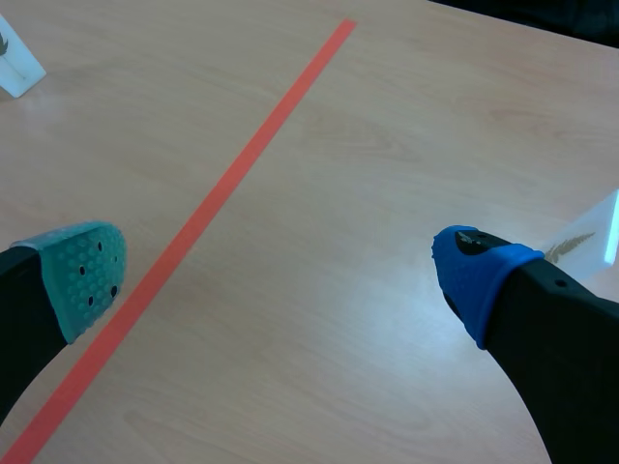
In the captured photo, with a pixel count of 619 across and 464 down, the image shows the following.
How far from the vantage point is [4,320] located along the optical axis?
0.077 meters

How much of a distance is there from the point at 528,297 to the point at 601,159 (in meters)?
0.443

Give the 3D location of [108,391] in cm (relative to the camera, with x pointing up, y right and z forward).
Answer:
(-12.5, -16.1, 29.1)

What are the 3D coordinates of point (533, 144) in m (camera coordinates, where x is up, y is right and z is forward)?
(0.096, 0.245, 0.422)

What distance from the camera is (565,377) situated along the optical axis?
2.66 inches

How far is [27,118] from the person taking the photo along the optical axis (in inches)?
16.89

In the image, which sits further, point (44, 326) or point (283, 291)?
point (283, 291)

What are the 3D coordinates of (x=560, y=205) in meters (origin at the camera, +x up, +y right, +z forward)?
(0.025, 0.250, 0.383)

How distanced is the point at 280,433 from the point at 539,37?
1.925 feet

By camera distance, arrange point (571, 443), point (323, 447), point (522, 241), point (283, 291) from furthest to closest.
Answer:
point (522, 241)
point (283, 291)
point (323, 447)
point (571, 443)

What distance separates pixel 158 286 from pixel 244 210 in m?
0.106

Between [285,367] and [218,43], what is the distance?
0.421 metres

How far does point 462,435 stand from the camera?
28.1 cm

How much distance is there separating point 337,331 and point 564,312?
0.261 m

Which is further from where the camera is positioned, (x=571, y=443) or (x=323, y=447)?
(x=323, y=447)

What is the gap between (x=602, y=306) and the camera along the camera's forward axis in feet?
0.205

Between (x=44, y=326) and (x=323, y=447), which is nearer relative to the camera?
(x=44, y=326)

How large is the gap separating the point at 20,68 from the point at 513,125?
57.6 cm

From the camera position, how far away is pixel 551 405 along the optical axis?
7.1 centimetres

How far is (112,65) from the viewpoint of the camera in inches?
18.72

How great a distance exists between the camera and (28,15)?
525 millimetres

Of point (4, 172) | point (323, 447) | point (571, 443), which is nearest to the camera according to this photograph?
point (571, 443)

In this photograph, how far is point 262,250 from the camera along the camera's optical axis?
1.154 ft
